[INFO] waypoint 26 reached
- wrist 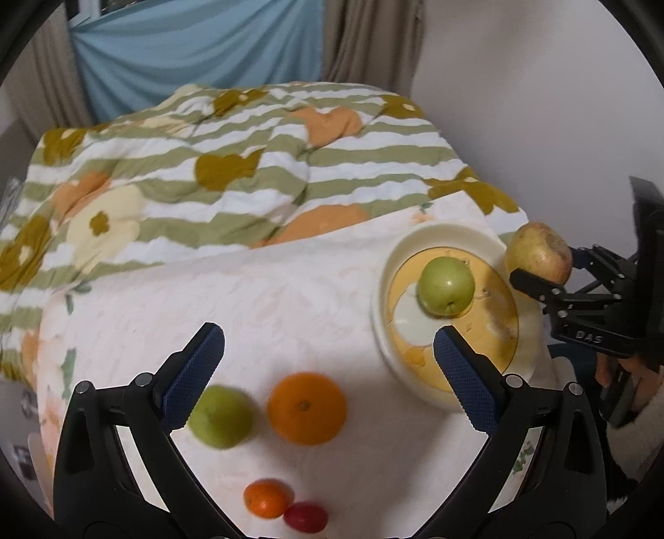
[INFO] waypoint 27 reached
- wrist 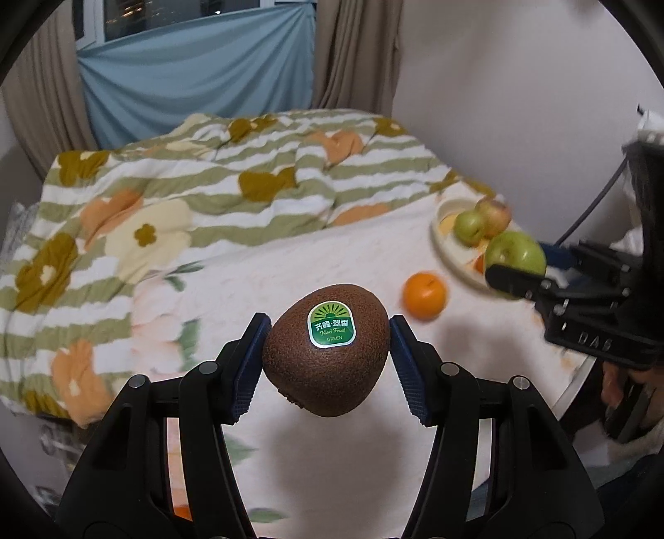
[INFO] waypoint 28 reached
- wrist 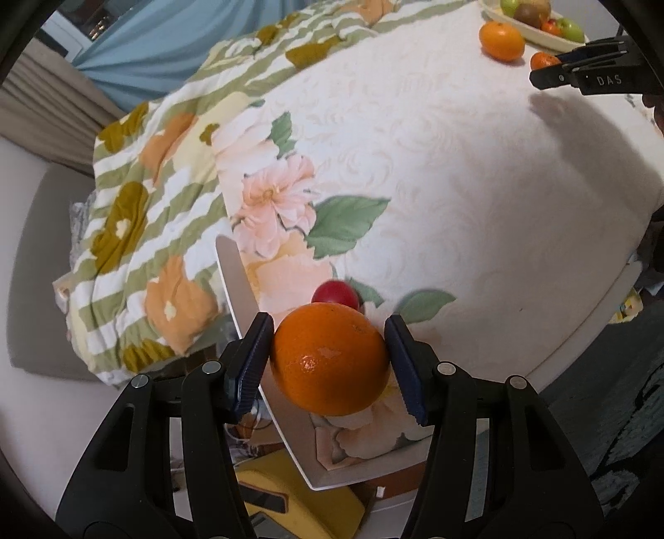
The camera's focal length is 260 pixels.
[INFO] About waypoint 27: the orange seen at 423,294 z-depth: 28cm
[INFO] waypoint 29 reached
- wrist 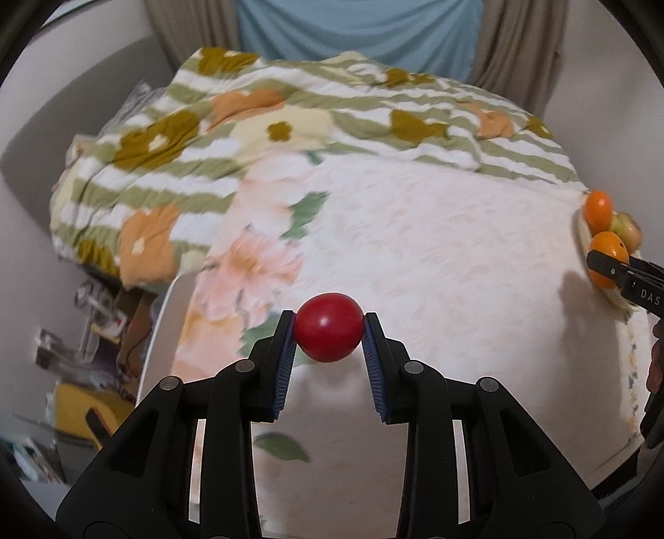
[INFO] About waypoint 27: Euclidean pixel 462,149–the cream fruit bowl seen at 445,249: 88cm
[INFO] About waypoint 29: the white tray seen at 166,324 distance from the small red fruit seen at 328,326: 15cm
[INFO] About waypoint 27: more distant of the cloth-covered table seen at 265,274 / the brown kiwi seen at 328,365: The cloth-covered table
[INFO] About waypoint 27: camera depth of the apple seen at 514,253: 15cm
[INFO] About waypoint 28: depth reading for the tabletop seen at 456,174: 17cm
